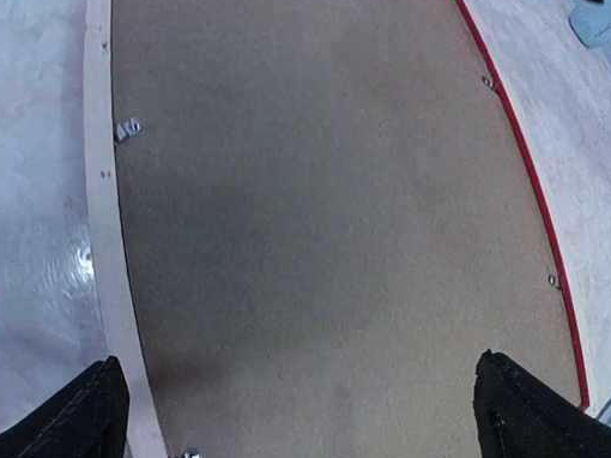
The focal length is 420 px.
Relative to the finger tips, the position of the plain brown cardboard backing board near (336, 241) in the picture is higher.
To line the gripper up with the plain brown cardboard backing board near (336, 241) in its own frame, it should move 1 inch right and 2 inches down.
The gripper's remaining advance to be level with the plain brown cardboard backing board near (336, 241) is 5 inches.
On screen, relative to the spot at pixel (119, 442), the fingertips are higher.
